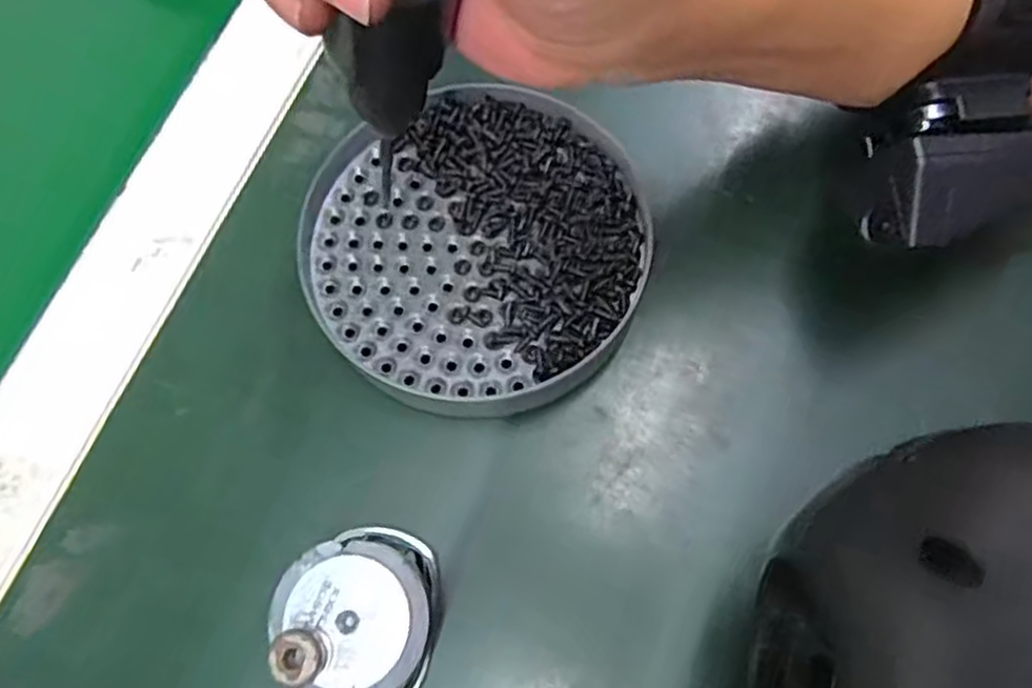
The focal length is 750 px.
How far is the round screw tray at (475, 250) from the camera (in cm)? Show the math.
Endpoints: (296, 246), (654, 246)
Real size ≈ 12.2 cm
Size in the image = 654 − 296 = 358 px
Depth = focal length × real size / size in the image = 750 × 12.2 / 358 = 25.6 cm
